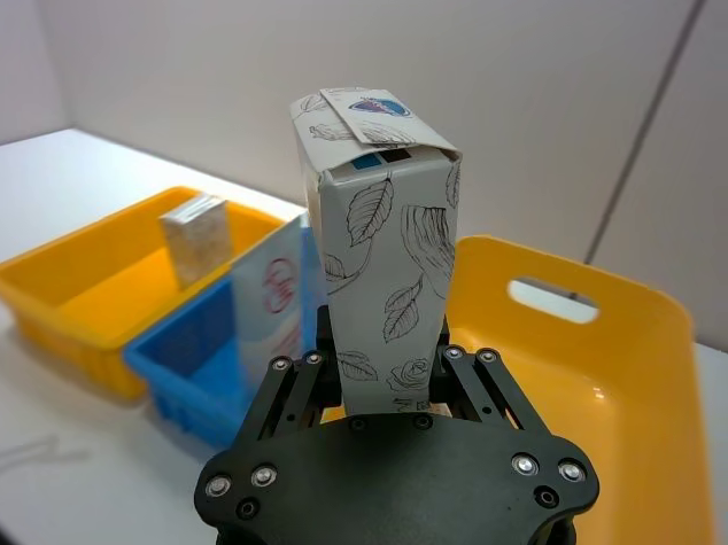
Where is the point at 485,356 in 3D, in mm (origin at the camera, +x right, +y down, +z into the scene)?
(41, 29, 153)

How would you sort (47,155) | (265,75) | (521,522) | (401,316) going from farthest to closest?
(47,155) → (265,75) → (401,316) → (521,522)

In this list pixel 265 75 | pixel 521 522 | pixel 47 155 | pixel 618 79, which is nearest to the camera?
pixel 521 522

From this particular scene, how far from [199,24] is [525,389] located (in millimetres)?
604

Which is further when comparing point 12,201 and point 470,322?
point 12,201

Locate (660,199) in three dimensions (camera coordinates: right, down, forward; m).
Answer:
(0.283, -0.070, 0.425)

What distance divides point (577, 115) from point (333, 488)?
0.430 meters

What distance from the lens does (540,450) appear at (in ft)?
0.361

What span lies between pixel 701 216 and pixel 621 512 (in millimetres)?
277

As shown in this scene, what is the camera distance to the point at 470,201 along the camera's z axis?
1.751 ft

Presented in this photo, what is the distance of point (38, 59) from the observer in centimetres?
81.0

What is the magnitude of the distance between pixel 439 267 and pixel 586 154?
39.2 cm

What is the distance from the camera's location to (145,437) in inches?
14.35

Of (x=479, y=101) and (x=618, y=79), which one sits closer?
(x=618, y=79)

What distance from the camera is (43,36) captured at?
0.794 meters

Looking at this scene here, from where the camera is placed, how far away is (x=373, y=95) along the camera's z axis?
14.1cm

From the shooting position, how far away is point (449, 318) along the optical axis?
471 millimetres

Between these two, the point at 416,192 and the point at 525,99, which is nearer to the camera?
the point at 416,192

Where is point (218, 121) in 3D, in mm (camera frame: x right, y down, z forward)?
(-218, -228, 676)

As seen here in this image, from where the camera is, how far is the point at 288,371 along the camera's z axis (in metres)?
0.150

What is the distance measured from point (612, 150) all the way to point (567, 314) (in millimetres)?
184

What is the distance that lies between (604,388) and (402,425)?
37.5cm

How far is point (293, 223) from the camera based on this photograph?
0.295m
